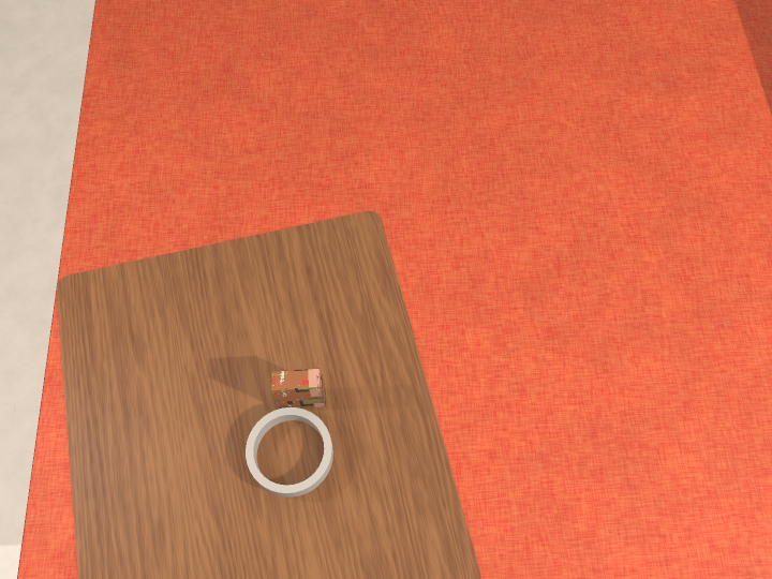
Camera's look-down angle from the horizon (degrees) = 66
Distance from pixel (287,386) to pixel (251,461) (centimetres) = 9
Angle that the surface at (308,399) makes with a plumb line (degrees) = 0
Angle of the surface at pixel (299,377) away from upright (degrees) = 90
